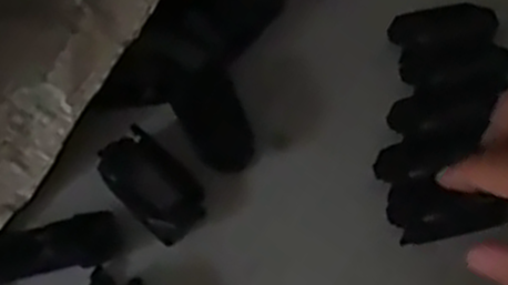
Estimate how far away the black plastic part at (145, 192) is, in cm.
37.8
